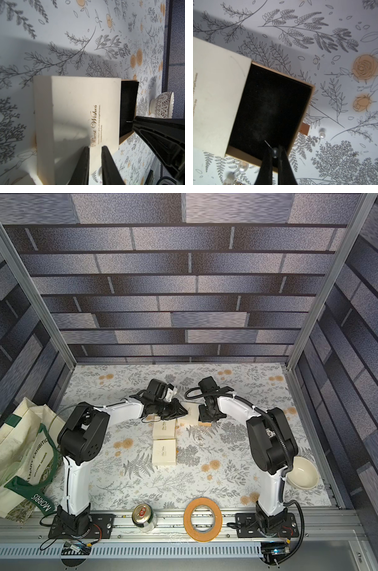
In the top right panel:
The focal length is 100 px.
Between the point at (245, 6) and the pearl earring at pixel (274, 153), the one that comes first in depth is the pearl earring at pixel (274, 153).
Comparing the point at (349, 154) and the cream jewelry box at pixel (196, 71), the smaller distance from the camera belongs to the cream jewelry box at pixel (196, 71).
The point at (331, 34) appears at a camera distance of 12.3 cm.
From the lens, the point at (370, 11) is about 12.3 cm away.
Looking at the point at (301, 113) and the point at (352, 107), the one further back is the point at (352, 107).
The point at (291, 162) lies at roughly 14.0 cm from the camera.
